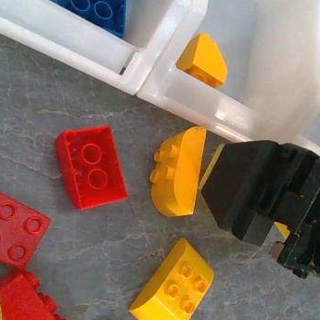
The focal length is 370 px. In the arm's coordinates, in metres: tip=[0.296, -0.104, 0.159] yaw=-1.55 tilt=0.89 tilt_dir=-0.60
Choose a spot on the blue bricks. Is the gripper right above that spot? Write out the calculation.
Blue bricks: pixel (93, 1)
Going straight down, the gripper lands at: (32, 273)
Offset right in the picture ~ 0.023 m
Offset up in the picture ~ 0.179 m
Picture right, in the arm's axes = (cos(yaw), sin(yaw)) = (cos(-1.55), sin(-1.55)) = (0.021, -1.000)
Picture up, in the arm's axes = (-sin(yaw), cos(yaw)) = (1.000, 0.021)
Move = offset right * picture right + offset up * picture up = 0.023 * (0.021, -1.000) + 0.179 * (1.000, 0.021) = (0.179, -0.019) m
Goal = tip + move = (0.296, -0.104) + (0.179, -0.019) = (0.475, -0.123) m
Length of the move = sqrt(0.179**2 + (-0.019)**2) = 0.180 m
Lined up (within 0.02 m)? 0.180 >= 0.02, so no
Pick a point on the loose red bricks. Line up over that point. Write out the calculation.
Loose red bricks: pixel (93, 166)
Going straight down, the gripper lands at: (32, 273)
Offset right in the picture ~ 0.027 m
Offset up in the picture ~ 0.063 m
Picture right, in the arm's axes = (cos(yaw), sin(yaw)) = (cos(-1.55), sin(-1.55)) = (0.021, -1.000)
Picture up, in the arm's axes = (-sin(yaw), cos(yaw)) = (1.000, 0.021)
Move = offset right * picture right + offset up * picture up = 0.027 * (0.021, -1.000) + 0.063 * (1.000, 0.021) = (0.064, -0.026) m
Goal = tip + move = (0.296, -0.104) + (0.064, -0.026) = (0.360, -0.130) m
Length of the move = sqrt(0.064**2 + (-0.026)**2) = 0.069 m
Already lined up (within 0.02 m)? 0.069 >= 0.02, so no
